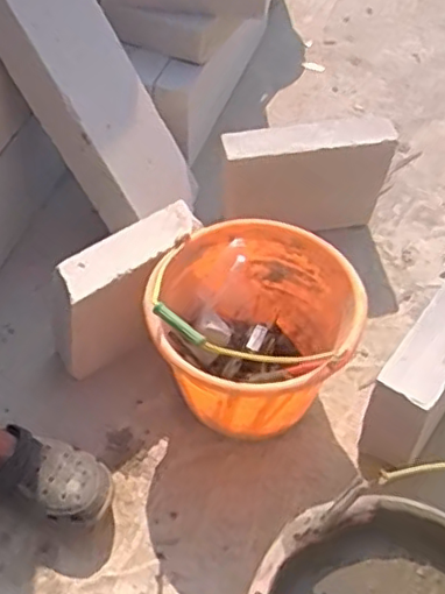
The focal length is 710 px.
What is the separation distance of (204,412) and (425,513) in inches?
12.64

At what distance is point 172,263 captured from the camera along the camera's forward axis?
1064 millimetres

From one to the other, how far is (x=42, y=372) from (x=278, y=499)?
410 millimetres

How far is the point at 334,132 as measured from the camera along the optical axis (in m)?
1.193

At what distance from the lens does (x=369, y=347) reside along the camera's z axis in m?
1.186

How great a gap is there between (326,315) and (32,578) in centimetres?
54.7

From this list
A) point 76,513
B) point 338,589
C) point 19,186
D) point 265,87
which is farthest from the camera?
point 265,87

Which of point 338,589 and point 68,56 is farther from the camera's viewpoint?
point 68,56

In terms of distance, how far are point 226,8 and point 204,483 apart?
80.0cm

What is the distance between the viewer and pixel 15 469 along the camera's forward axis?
37.04 inches

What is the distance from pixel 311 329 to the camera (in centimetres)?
111.6

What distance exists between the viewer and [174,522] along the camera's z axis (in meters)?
0.990

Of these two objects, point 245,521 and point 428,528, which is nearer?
point 428,528

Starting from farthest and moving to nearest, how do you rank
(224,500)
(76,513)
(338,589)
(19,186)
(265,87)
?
1. (265,87)
2. (19,186)
3. (224,500)
4. (76,513)
5. (338,589)

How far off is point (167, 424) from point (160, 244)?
27.2 centimetres

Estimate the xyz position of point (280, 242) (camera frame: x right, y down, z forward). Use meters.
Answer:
(0.084, -0.084, 1.068)

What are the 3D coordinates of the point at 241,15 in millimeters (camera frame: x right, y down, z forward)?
(33, -500, 1223)

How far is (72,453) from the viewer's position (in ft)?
3.219

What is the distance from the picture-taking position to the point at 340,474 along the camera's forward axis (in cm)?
104.3

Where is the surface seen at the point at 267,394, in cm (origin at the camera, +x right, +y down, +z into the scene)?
(5.2, 11.5, 88.5)

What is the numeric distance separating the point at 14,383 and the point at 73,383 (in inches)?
3.77

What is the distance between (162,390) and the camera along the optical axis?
1087 mm
